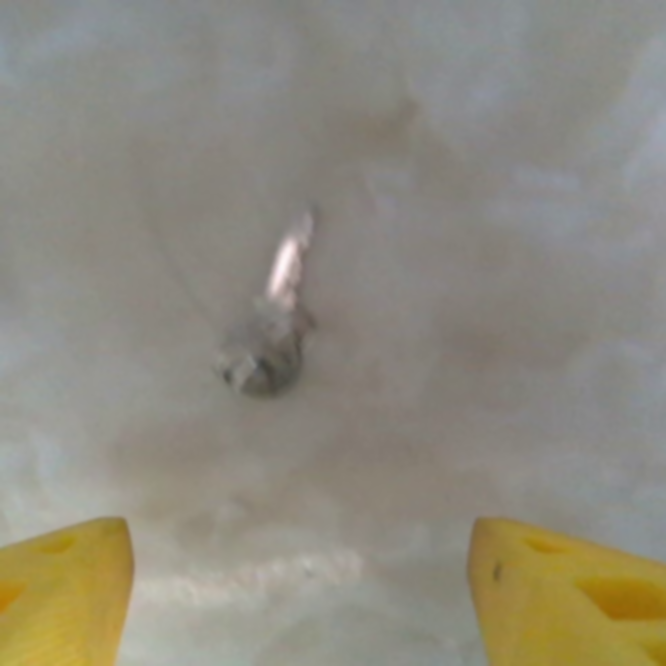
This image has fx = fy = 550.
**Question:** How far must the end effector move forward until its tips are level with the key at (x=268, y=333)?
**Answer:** 31 millimetres

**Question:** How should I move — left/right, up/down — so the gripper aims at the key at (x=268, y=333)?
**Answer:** 7 millimetres to the left; 25 millimetres up

